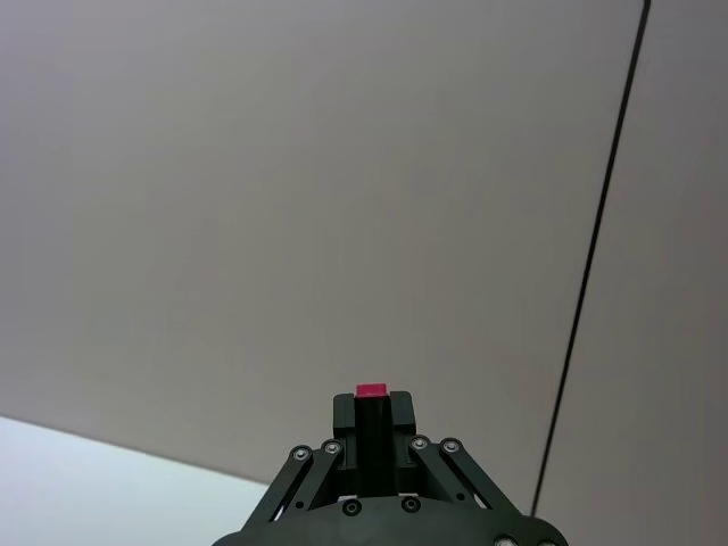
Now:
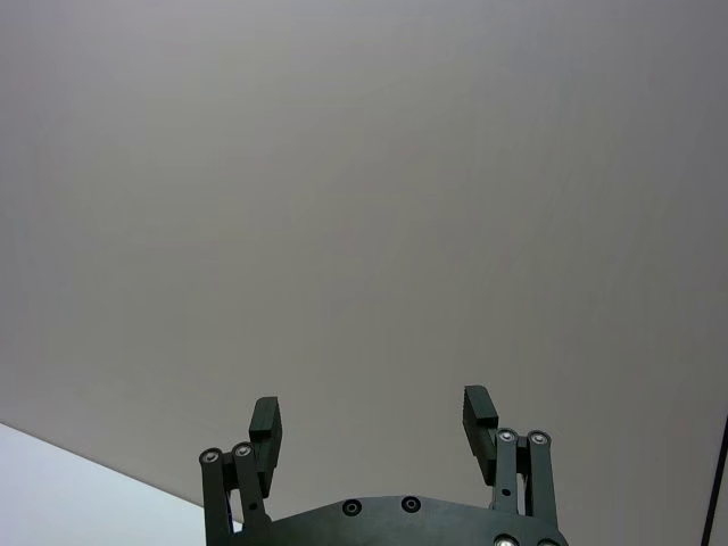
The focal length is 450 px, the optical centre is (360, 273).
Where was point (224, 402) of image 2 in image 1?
[137, 355]
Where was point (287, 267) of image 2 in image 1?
[175, 224]
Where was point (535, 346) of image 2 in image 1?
[413, 287]
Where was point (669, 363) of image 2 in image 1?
[525, 295]
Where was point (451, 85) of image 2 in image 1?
[315, 25]
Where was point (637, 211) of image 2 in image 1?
[498, 157]
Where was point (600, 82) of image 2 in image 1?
[461, 23]
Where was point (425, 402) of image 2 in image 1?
[322, 342]
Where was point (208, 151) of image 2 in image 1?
[68, 102]
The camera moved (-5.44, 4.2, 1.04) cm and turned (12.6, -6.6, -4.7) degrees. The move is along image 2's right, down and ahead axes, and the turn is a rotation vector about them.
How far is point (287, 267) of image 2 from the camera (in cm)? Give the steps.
In image 1: (175, 224)
Lens distortion: small
Corrected for the turn = (175, 224) rotated by (-12.6, 6.6, 4.7) degrees = (234, 311)
Disparity in x = 234 − 287 = -53 px
Pixels from centre = 234 − 360 = -126 px
Depth = (focal length × move right − pixels from centre × move ahead) ÷ disparity = (450 × (-5.44) − (-126) × 1.04) ÷ (-53) = (-2448 − (-131.04)) ÷ (-53) = -2316.96 ÷ (-53) = 43.7 cm
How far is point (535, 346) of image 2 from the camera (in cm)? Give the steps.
In image 1: (413, 287)
Lens distortion: small
Corrected for the turn = (413, 287) rotated by (-12.6, 6.6, 4.7) degrees = (464, 397)
Disparity in x = 464 − 535 = -71 px
Pixels from centre = 464 − 360 = 104 px
Depth = (focal length × move right − pixels from centre × move ahead) ÷ disparity = (450 × (-5.44) − 104 × 1.04) ÷ (-71) = (-2448 − 108.16) ÷ (-71) = -2556.16 ÷ (-71) = 36.0 cm
